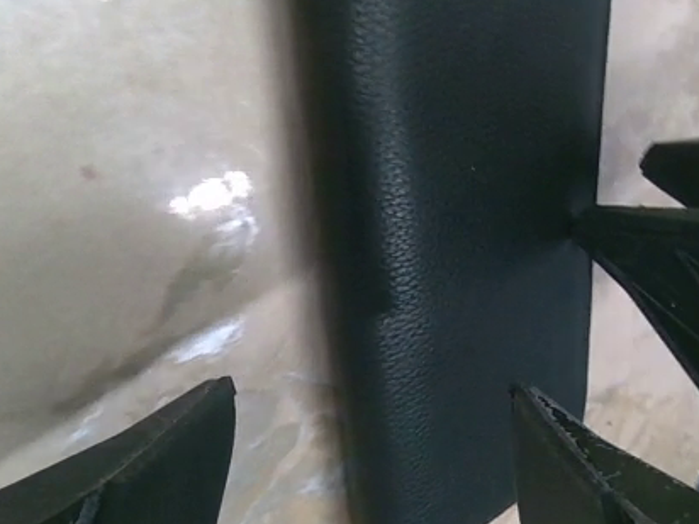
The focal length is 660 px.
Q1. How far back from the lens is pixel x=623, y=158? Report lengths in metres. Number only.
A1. 0.266

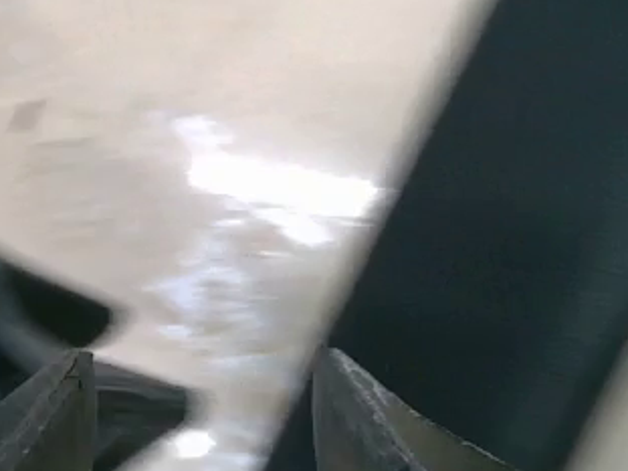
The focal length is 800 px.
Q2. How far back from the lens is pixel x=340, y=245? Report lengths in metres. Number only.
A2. 0.338

